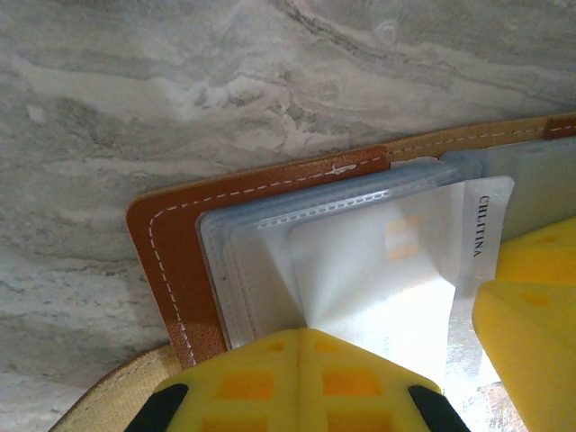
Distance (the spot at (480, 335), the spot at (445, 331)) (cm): 1.2
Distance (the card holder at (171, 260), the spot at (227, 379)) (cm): 2.7
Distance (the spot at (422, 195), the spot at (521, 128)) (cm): 3.5
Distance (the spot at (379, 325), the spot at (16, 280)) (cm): 8.5
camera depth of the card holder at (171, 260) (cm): 7.6
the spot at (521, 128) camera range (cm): 9.0
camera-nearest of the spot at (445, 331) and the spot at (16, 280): spot at (16, 280)
